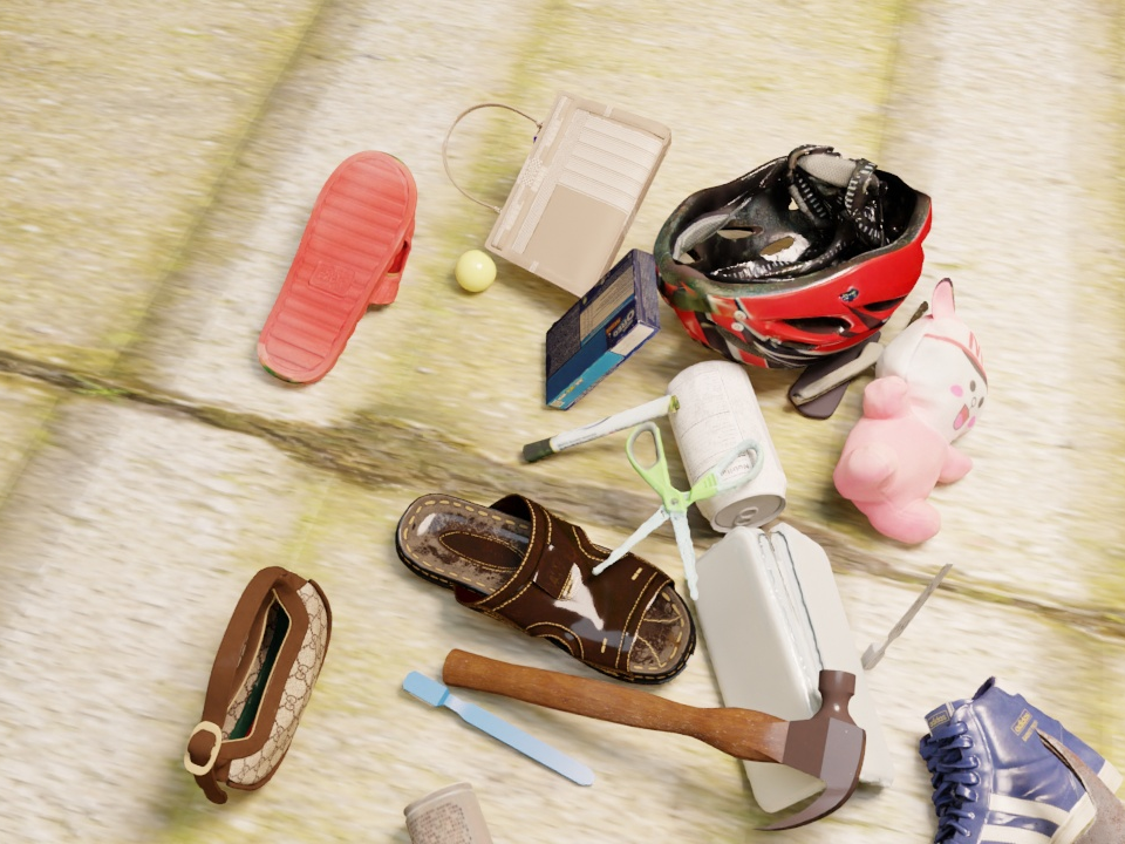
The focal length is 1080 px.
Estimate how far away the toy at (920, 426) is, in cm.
93.0
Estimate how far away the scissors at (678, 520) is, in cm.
85.3
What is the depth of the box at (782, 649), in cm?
84.0
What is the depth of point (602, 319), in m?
0.936
